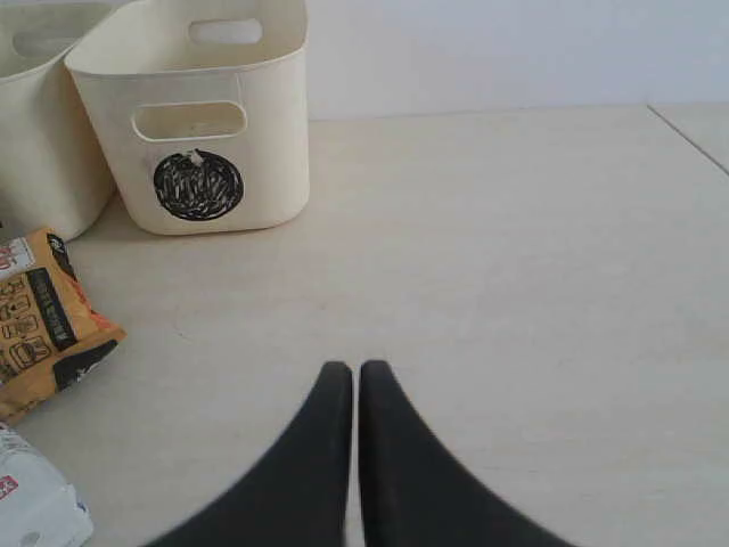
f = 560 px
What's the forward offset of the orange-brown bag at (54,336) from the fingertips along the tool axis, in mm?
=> 185 millimeters in the pointing direction.
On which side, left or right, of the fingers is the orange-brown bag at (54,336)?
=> Left, that's it.
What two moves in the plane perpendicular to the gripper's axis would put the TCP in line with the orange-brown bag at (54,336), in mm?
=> It's 173 millimeters left and 88 millimeters down in the gripper's frame.
